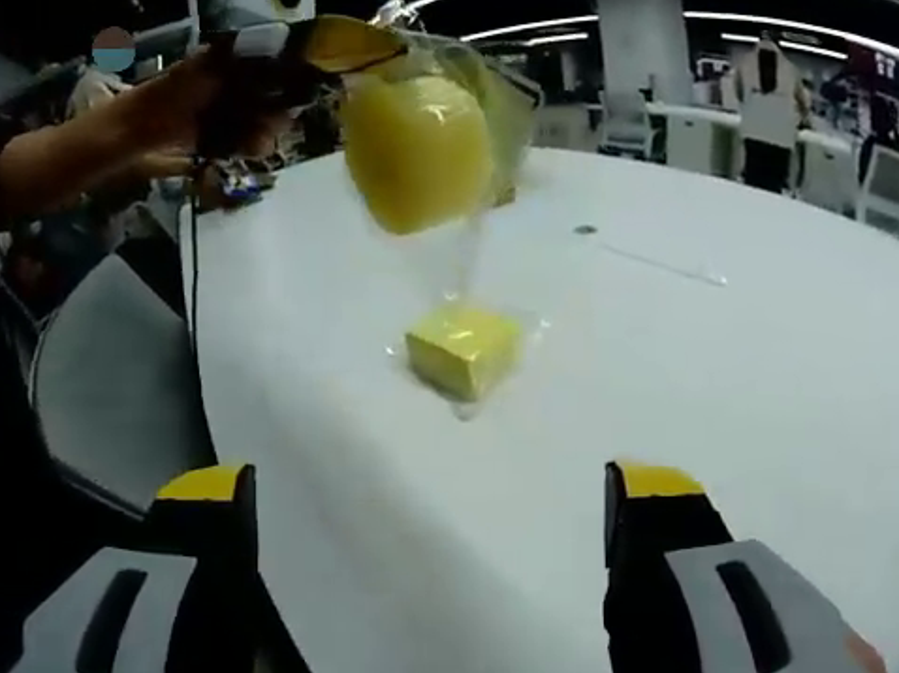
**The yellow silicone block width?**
93 mm

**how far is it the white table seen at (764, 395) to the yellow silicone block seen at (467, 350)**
283 mm

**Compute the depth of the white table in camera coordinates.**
254 mm

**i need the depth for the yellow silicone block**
329 mm

